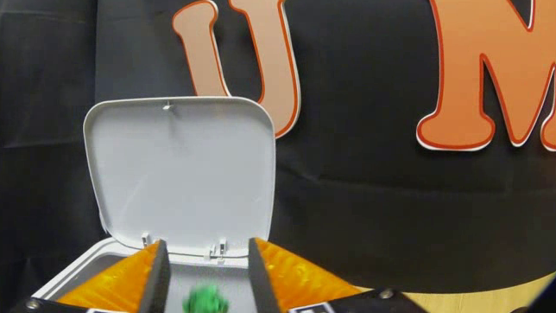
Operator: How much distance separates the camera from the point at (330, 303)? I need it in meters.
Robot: Approximately 0.087 m.
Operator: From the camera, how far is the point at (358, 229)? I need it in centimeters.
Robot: It's roughly 45.9 cm from the lens.
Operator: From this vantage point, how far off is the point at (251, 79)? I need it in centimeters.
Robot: Estimated at 46.3 cm.
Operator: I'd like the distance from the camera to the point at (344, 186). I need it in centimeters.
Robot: Somewhere near 44.6 cm.
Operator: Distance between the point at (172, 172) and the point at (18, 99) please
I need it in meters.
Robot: Best guess: 0.692 m.
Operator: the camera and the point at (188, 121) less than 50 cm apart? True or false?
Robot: True
